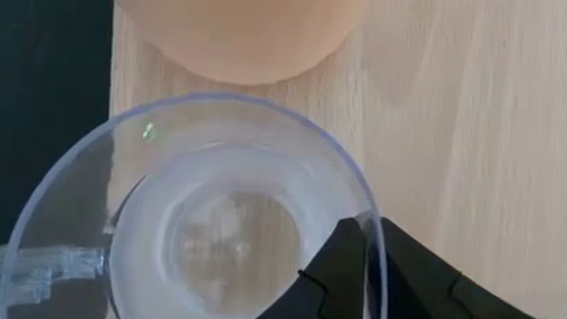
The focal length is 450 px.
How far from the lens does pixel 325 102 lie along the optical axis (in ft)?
0.550

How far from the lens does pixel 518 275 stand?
16.6cm

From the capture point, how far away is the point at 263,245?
0.516 ft

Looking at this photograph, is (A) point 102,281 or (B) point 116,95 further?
(B) point 116,95

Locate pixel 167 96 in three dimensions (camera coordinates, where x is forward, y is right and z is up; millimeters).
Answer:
(162, -41, 22)

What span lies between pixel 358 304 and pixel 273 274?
0.313 ft

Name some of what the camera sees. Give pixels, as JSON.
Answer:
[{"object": "clear glass cup", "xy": [202, 241]}]

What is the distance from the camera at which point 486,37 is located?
173mm

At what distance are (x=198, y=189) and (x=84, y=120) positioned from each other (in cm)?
5.2

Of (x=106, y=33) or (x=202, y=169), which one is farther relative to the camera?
(x=106, y=33)

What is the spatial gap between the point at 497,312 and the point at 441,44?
13.5 centimetres

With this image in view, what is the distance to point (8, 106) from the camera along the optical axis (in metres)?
0.170

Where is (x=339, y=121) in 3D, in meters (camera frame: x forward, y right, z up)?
(0.167, 0.021, 0.014)

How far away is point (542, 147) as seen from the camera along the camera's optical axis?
0.170 metres

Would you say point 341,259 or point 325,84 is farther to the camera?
point 325,84

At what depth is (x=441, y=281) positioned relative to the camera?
0.070m

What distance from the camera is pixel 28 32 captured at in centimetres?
17.3

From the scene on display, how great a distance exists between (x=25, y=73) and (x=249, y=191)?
0.309 ft
